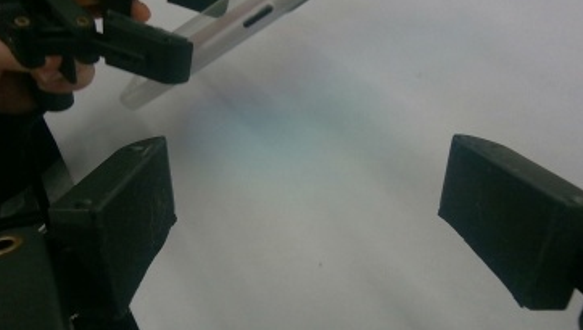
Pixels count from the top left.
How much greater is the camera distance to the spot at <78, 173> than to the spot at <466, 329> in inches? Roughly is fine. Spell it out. six inches
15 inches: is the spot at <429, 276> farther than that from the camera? no
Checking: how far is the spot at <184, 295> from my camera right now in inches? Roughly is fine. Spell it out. nine inches
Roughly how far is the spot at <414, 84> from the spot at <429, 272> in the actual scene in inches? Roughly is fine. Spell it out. five inches
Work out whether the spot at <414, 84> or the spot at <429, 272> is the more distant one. the spot at <414, 84>
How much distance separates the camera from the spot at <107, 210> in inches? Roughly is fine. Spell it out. three inches
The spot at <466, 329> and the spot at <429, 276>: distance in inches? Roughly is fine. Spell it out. one inch
